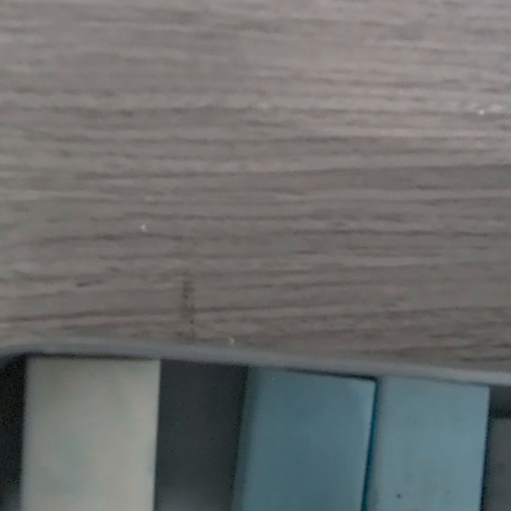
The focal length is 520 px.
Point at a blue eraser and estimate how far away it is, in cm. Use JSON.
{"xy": [304, 432], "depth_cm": 10.4}
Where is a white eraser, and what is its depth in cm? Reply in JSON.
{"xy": [60, 438], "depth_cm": 9.7}
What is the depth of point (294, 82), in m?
0.114
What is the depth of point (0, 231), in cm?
10.7
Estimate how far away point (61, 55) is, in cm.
10.8
